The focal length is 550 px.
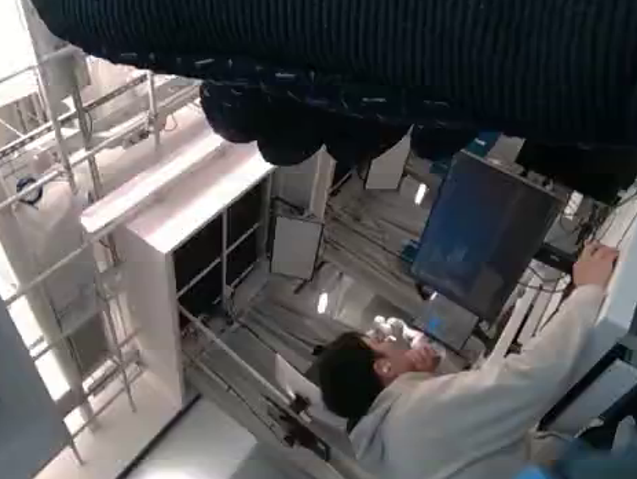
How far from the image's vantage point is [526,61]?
0.062 meters

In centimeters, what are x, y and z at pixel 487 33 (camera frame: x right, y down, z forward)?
(1.9, -2.3, 6.2)

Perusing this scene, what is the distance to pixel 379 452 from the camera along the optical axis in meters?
1.217

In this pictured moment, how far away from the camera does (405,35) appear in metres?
0.066

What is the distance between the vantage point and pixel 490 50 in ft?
0.206

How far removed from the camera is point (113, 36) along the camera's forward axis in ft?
0.268

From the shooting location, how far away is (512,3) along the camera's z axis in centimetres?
6.0

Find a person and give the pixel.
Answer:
(445, 397)

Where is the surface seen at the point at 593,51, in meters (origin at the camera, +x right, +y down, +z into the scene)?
(0.029, -0.020, 0.058)

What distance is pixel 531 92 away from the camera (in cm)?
6.3

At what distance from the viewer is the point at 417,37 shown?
0.215ft
